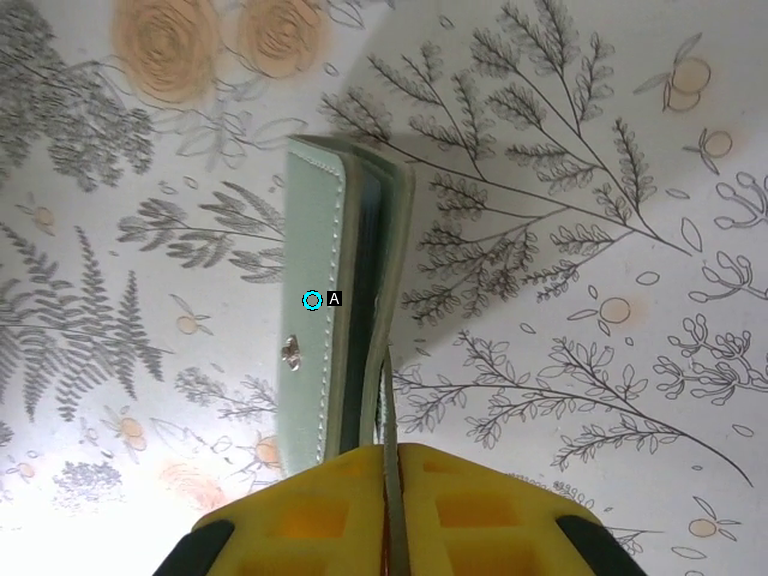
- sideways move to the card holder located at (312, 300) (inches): left 1.0
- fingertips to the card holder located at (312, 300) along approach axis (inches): 2.9
